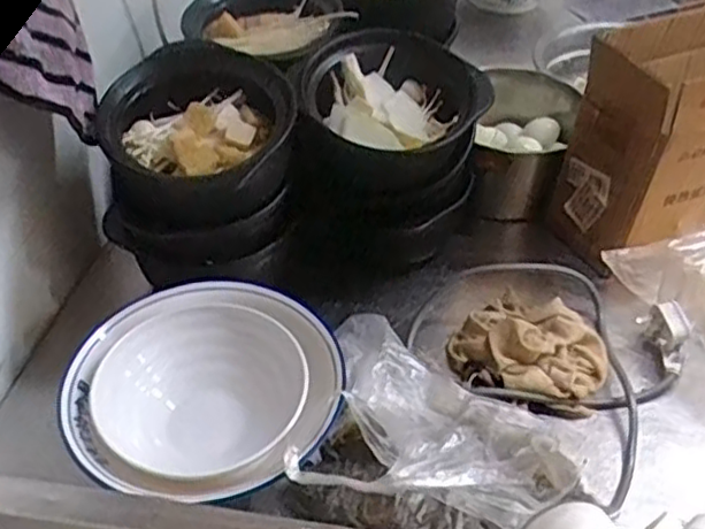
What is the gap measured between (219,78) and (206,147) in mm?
96

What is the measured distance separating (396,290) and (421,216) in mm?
84

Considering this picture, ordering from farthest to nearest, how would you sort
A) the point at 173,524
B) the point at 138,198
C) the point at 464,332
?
the point at 464,332 → the point at 138,198 → the point at 173,524

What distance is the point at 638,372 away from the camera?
73.1cm

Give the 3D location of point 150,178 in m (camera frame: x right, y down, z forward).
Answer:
(-0.172, -0.073, 0.639)

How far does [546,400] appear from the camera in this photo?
0.676 metres

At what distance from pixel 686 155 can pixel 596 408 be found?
25.4 cm

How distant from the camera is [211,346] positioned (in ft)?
2.168

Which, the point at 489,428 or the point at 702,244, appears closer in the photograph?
the point at 489,428

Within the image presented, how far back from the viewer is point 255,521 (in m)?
0.512

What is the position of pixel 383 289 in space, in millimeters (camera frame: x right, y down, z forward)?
(32, 26, 786)

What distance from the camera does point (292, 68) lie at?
0.684 m

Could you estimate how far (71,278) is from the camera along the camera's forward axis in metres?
0.784

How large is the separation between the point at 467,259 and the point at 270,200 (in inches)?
10.94

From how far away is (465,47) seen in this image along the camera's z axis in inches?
49.27

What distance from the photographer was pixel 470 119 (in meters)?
0.687

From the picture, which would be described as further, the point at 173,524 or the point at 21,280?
the point at 21,280

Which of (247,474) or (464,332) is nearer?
(247,474)

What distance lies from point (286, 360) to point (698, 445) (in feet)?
1.239

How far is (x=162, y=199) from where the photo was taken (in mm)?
649

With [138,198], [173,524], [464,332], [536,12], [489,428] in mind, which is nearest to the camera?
[173,524]

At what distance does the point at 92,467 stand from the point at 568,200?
1.779 feet

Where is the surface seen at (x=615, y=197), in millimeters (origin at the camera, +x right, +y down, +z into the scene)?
(266, -68, 763)
